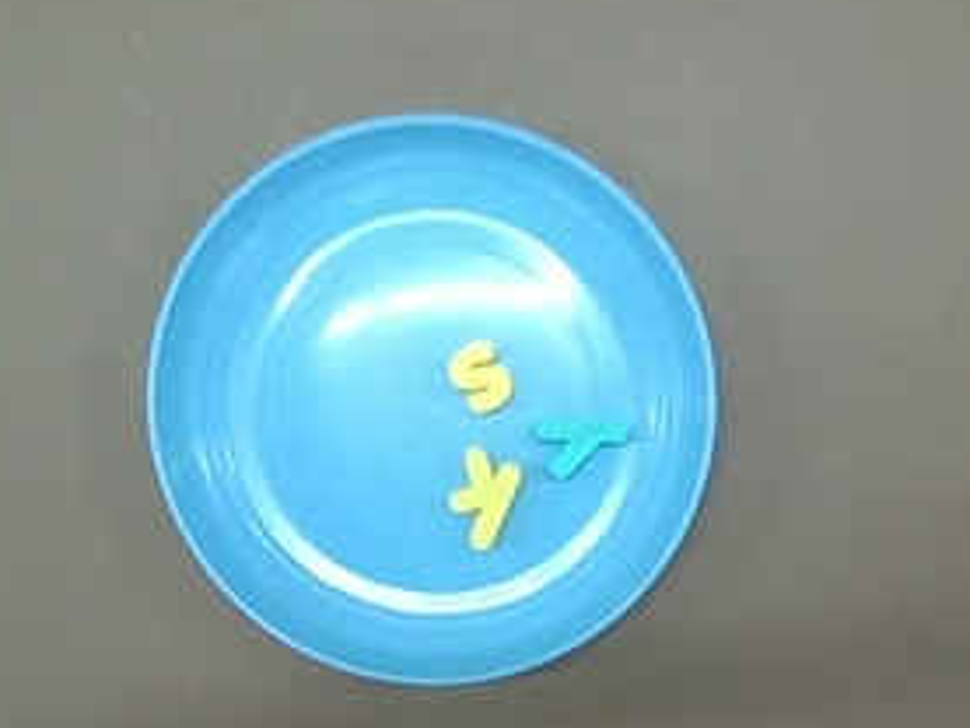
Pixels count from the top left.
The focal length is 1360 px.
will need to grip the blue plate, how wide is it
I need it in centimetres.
19.8 cm

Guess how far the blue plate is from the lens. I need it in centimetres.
48.4 cm

